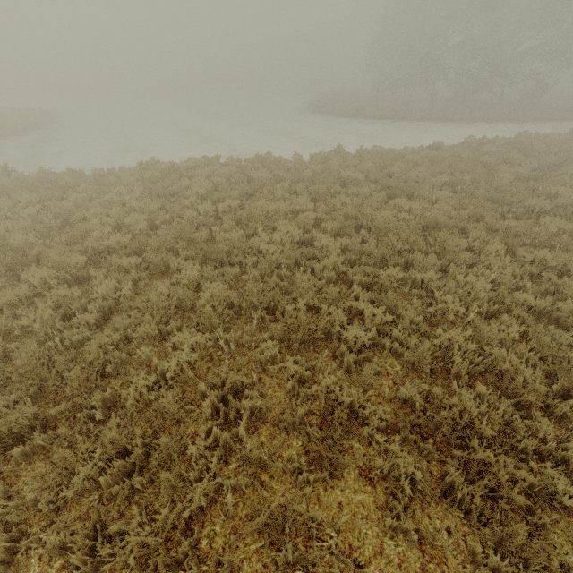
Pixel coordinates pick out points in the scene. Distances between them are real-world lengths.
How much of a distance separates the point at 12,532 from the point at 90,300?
12.5 feet

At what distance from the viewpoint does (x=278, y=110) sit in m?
33.7

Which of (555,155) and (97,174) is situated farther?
(555,155)

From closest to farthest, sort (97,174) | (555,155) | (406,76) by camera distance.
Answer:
(97,174) → (555,155) → (406,76)

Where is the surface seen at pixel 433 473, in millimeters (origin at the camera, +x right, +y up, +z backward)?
(1742, -2208, -3389)

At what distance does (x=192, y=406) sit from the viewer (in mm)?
3771

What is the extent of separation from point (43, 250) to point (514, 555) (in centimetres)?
933

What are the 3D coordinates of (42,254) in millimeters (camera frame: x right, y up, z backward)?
(-5665, 738, -6652)

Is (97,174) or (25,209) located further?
(97,174)

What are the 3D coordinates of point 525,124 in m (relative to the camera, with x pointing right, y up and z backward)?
(20.36, 13.79, -24.45)

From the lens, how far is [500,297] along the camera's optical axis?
546cm

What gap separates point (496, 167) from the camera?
40.6 ft

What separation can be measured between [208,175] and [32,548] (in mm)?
11787

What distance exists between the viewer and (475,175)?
10.6 m

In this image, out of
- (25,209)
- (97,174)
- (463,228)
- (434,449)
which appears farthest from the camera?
(97,174)

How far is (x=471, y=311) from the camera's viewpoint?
194 inches

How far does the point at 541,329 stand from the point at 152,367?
6.44m

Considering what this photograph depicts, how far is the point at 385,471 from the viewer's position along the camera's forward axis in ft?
10.5

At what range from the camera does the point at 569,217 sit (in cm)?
867

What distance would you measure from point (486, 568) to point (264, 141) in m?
22.2

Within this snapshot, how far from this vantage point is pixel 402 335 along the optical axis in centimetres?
487

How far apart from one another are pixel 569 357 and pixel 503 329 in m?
0.98

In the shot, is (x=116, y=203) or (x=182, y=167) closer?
(x=116, y=203)
